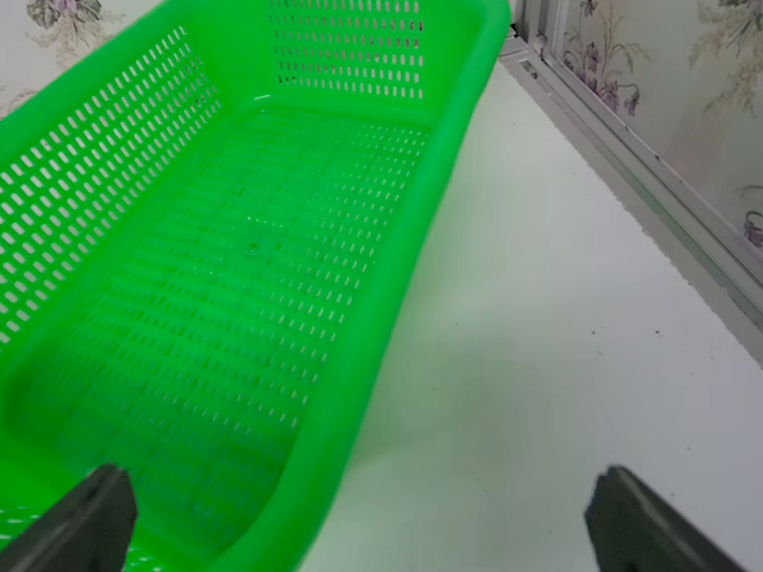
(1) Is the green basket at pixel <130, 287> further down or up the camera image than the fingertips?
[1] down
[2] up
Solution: [2] up
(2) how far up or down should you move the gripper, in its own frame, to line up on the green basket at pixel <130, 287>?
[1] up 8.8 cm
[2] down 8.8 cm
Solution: [2] down 8.8 cm
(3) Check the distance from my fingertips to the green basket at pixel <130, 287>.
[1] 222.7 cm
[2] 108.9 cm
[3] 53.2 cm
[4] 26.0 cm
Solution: [4] 26.0 cm
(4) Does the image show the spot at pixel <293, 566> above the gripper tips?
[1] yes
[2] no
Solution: [2] no
